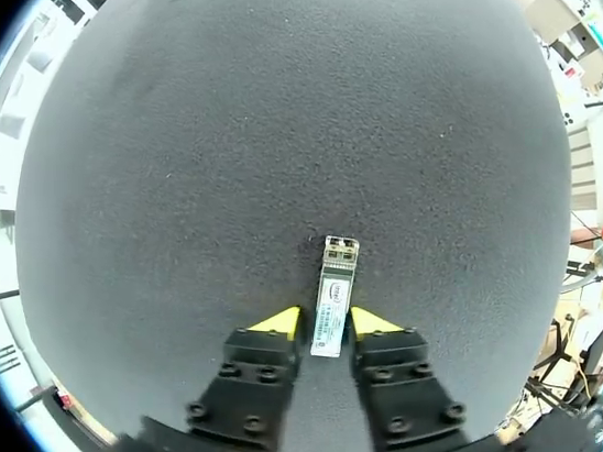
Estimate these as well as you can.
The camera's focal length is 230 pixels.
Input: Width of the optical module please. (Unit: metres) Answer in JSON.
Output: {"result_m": 0.014}
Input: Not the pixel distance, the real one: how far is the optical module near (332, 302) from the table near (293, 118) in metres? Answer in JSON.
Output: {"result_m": 0.087}
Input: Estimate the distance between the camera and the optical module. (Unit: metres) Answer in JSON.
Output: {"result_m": 0.094}
